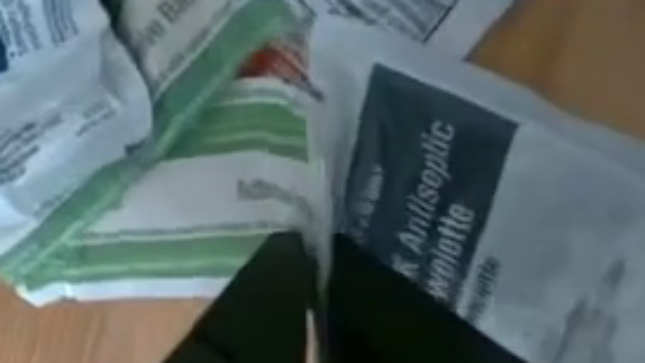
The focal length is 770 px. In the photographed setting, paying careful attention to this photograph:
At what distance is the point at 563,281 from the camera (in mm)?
106

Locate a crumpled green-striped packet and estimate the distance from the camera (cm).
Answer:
(184, 187), 12.0 cm

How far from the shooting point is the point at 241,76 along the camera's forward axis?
0.11 metres

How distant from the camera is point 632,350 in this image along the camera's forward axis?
0.11m

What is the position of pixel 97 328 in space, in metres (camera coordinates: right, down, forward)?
(-0.042, 0.028, 0.142)

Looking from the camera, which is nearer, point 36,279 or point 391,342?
point 391,342

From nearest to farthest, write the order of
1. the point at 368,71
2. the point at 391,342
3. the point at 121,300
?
the point at 391,342
the point at 368,71
the point at 121,300

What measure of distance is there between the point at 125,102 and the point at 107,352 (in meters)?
0.05

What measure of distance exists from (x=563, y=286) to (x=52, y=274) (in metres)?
0.09

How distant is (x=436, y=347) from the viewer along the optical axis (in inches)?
2.85

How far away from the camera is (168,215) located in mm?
123

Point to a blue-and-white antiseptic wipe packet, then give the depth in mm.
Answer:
(514,215), 105 mm

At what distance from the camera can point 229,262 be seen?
0.399ft

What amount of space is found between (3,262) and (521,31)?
0.328 feet

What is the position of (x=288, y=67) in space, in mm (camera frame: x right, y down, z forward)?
(-5, -16, 108)

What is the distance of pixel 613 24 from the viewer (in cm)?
9.5

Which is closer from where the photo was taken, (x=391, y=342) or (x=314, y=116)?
(x=391, y=342)

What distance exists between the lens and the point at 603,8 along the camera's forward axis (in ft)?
0.31
